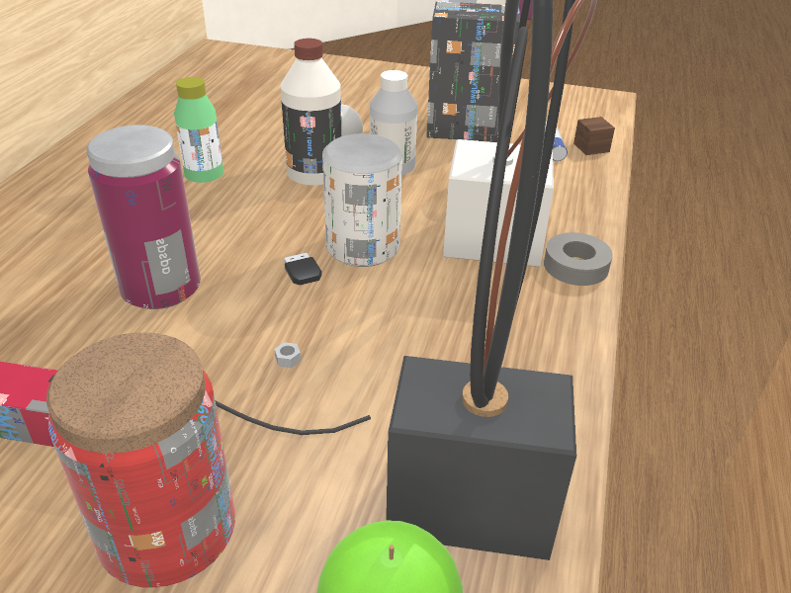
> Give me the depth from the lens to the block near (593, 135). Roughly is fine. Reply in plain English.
The estimated depth of the block near (593, 135) from the camera is 92 cm.
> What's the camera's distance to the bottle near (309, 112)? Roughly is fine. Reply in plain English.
The bottle near (309, 112) sits 81 cm from the camera.
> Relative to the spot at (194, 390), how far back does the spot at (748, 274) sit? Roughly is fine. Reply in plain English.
Measured from the camera, the spot at (748, 274) sits behind the spot at (194, 390) by 168 cm.
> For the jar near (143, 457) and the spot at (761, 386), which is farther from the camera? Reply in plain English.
Comparing the spot at (761, 386) and the jar near (143, 457), the more distant object is the spot at (761, 386).
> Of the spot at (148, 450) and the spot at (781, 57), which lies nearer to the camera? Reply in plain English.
The spot at (148, 450) and the spot at (781, 57) differ in depth, and the closer of them is the spot at (148, 450).
